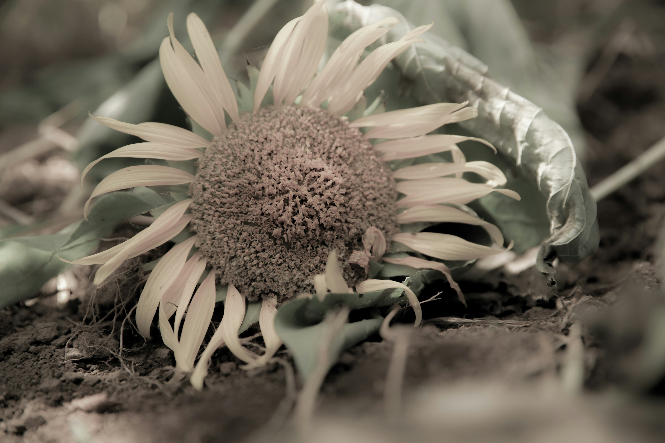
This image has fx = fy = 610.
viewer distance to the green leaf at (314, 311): 290 mm
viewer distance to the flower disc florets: 316 mm
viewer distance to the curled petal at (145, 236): 309 mm
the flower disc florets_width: 104 mm
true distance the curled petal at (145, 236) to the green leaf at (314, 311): 95 mm
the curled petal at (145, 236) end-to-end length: 67 mm
